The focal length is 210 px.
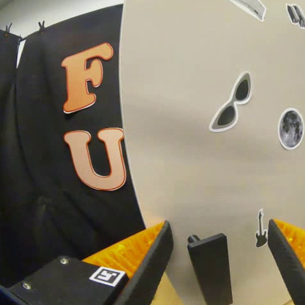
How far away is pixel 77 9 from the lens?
42.96 inches

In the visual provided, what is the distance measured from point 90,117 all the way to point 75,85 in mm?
202

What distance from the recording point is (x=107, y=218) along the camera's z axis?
1.007 metres

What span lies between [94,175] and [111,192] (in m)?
0.121

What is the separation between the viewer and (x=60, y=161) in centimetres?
101.8

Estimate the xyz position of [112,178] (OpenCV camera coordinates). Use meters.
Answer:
(-0.188, 0.131, 0.939)

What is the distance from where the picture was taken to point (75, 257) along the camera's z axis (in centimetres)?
114.1

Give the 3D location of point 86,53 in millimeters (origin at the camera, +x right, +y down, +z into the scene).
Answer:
(-358, -520, 874)

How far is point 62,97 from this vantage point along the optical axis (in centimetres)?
94.8

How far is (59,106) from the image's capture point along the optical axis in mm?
960

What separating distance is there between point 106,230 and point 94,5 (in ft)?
5.137

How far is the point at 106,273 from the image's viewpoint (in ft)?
0.288

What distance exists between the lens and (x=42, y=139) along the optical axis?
3.379ft

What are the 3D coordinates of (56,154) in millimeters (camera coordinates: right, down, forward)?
(-514, 17, 1018)

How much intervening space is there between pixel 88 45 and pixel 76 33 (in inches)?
6.03

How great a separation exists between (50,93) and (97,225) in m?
0.806

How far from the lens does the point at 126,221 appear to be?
0.973 m

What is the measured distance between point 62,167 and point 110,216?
369mm
